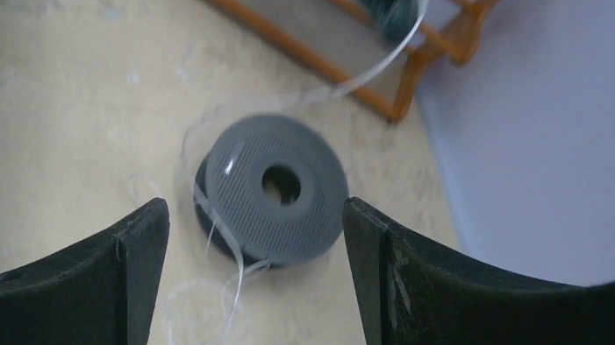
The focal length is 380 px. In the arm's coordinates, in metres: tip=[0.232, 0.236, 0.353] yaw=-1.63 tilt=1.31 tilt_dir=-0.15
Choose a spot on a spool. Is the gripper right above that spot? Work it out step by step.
Spool: pixel (272, 183)
Going straight down, the gripper lands at: (159, 286)
Offset right in the image ~ 0.135 m
Offset up in the image ~ 0.138 m
Image right, in the arm's axes = (cos(yaw), sin(yaw)) = (cos(-1.63), sin(-1.63)) = (-0.059, -0.998)
Image up, in the arm's axes = (-sin(yaw), cos(yaw)) = (0.998, -0.059)
Move = offset right * image right + offset up * image up = 0.135 * (-0.059, -0.998) + 0.138 * (0.998, -0.059) = (0.130, -0.143) m
Goal = tip + move = (0.232, 0.236) + (0.130, -0.143) = (0.362, 0.093) m
Length of the move = sqrt(0.130**2 + (-0.143)**2) = 0.193 m
Lined up (within 0.02 m)? 0.193 >= 0.02, so no
